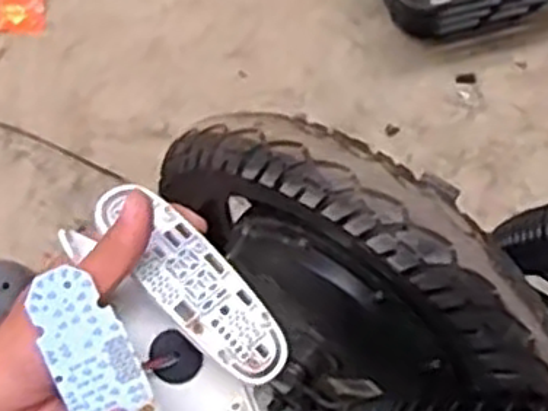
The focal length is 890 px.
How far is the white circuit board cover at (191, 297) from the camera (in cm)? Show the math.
Endpoints: (108, 190), (278, 375)
Physical size ~ 11.9 cm
Apparent size = sqrt((278 - 108)**2 + (375 - 190)**2) = 251 px
Depth = focal length * physical size / apparent size = 890 * 11.9 / 251 = 42.2 cm
